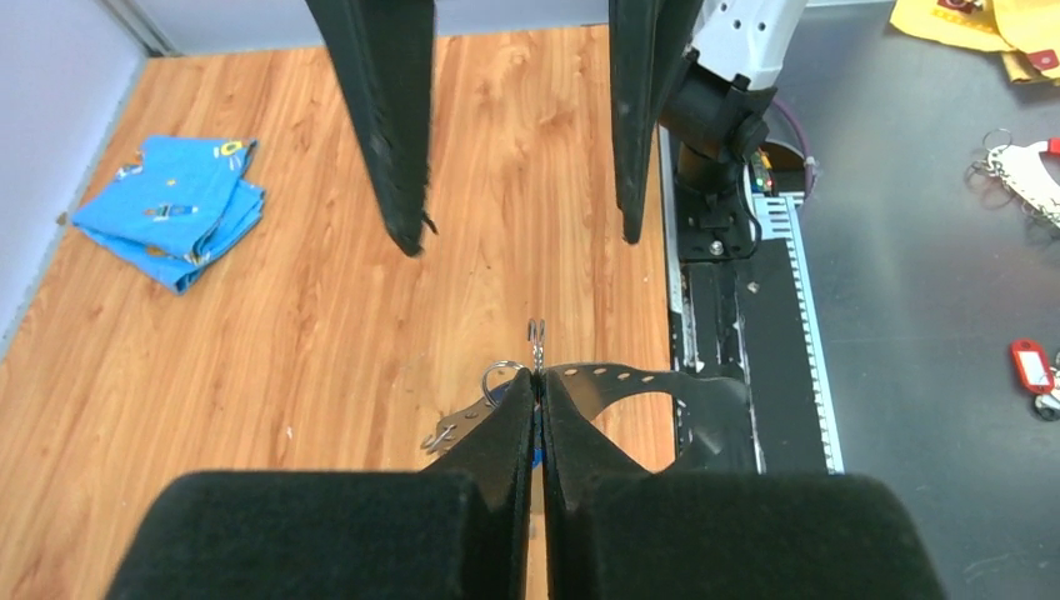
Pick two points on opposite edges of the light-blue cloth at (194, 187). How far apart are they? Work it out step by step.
Real size ~ 18.9 cm
Opposite edges: (125, 259), (240, 140)
Apparent size = sqrt((240 - 125)**2 + (259 - 140)**2) = 165 px
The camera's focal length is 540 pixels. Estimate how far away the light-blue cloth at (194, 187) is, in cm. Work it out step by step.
Depth = focal length * real size / apparent size = 540 * 18.9 / 165 = 61.9 cm
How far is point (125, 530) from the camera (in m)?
0.483
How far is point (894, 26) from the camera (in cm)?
62.4
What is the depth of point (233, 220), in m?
0.608
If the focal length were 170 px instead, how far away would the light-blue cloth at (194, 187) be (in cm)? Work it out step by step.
Depth = focal length * real size / apparent size = 170 * 18.9 / 165 = 19.5 cm
